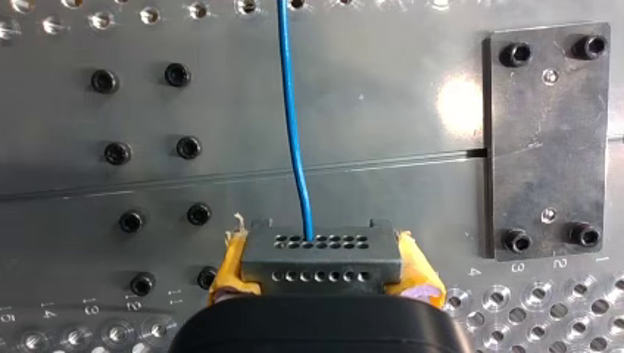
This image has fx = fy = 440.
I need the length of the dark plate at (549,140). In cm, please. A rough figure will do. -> Somewhere around 10 centimetres.
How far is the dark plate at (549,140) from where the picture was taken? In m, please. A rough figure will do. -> I'd estimate 0.19 metres.
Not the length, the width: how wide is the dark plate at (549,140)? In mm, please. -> The dark plate at (549,140): about 51 millimetres.
